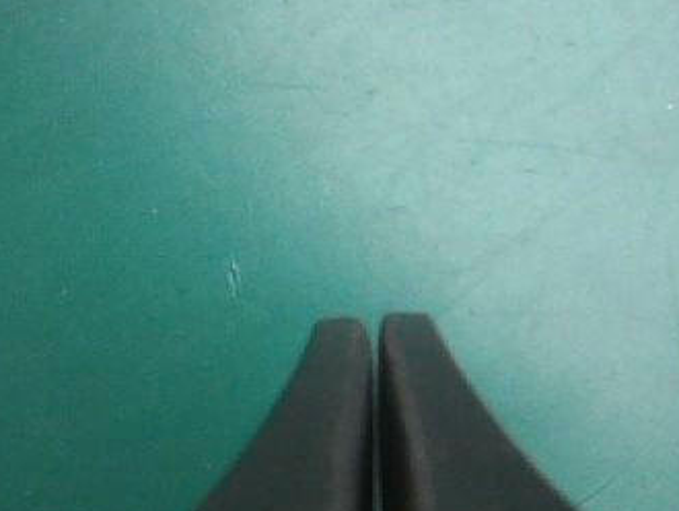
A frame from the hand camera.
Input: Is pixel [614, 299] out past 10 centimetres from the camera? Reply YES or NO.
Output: YES.
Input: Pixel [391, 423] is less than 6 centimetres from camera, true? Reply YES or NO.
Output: NO.
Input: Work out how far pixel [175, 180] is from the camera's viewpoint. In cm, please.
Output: 24.1
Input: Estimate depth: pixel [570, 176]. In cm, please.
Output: 23.6
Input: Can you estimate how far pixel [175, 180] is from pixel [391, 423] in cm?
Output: 15.4
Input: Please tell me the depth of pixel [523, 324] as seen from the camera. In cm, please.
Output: 23.6
